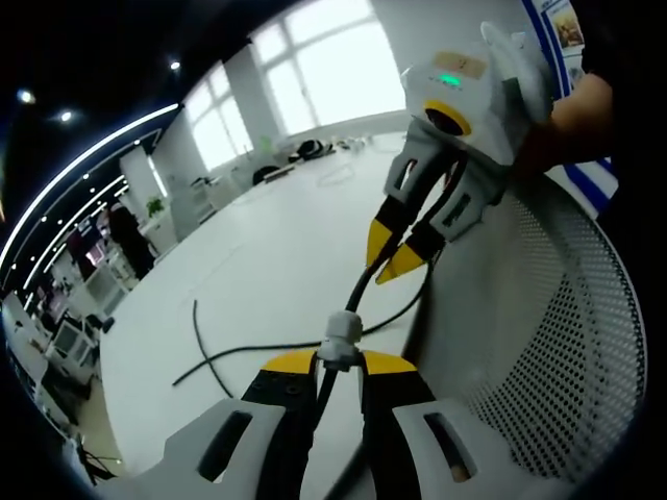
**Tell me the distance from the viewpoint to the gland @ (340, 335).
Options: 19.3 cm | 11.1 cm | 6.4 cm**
11.1 cm

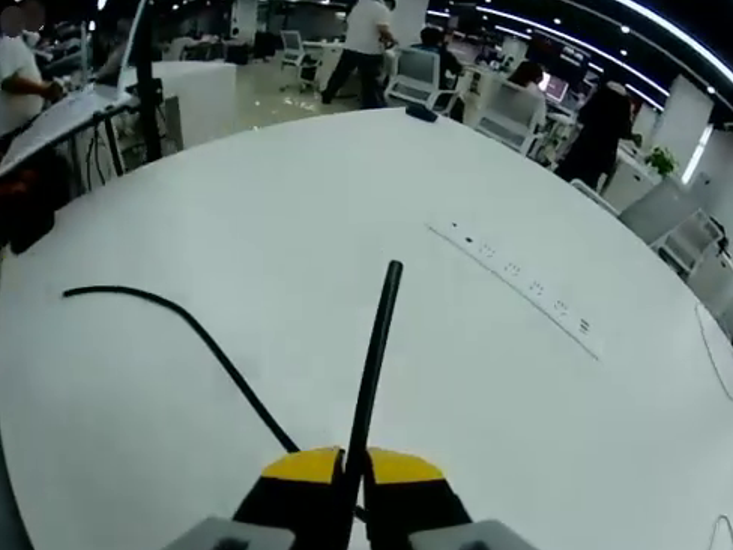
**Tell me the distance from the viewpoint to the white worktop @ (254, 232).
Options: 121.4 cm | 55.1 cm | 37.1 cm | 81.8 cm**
37.1 cm

